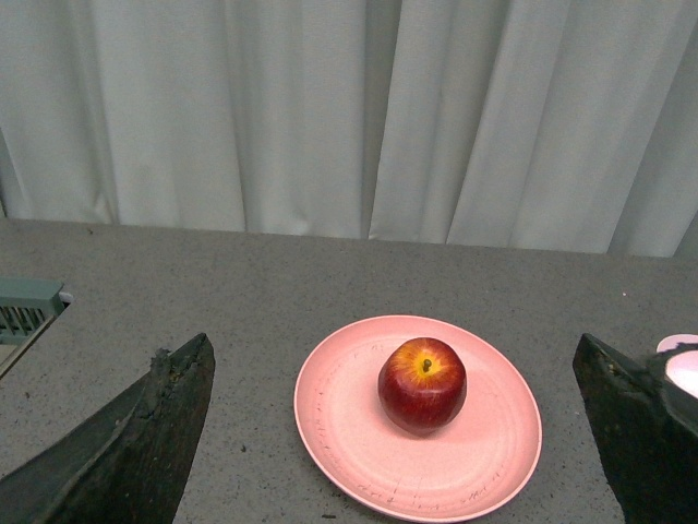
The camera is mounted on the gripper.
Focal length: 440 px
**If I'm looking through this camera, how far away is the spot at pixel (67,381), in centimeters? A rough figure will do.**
That's 44 cm.

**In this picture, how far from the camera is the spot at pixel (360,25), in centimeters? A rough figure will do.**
That's 54 cm.

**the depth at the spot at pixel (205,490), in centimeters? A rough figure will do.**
Maybe 35 cm.

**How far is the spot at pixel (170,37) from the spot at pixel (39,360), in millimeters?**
Somewhere around 417 mm.

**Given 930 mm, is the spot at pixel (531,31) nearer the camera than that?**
yes

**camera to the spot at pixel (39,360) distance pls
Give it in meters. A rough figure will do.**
I'd say 0.47 m.

